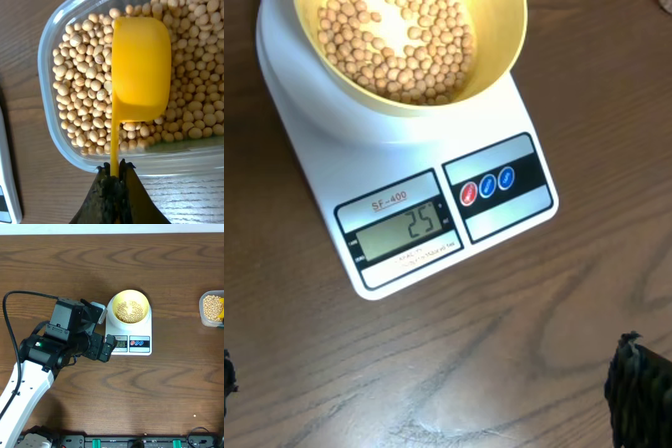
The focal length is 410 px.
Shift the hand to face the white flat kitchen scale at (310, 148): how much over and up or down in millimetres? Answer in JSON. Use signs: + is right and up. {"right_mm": -66, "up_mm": 8}
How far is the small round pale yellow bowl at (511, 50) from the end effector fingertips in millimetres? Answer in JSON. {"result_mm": 177}
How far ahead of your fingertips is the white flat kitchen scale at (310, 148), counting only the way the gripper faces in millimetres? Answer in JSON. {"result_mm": 161}
